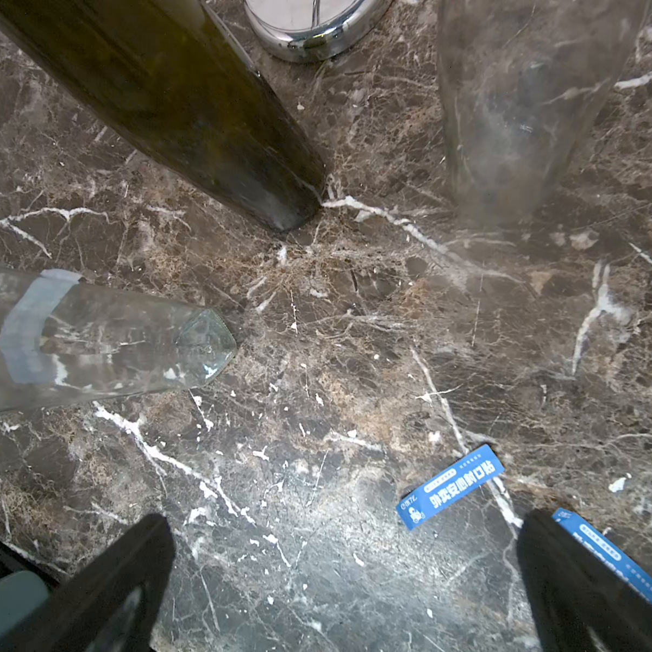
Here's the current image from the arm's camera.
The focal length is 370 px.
Operator: What's the depth to the bottle at (149,60)? (in mm)
Robot: 147
Operator: how far sideways is the label at (478,467) from the tool tip
(in mm) Positive means left.
Robot: -91
Operator: how far ahead of the gripper tips is the label at (478,467) along its axis
(in mm)
Robot: 122
Operator: If the end effector should aim straight at the bottle at (149,60), what in-plane move is needed? (in mm) Positive means left and down.
Robot: (+81, -111)
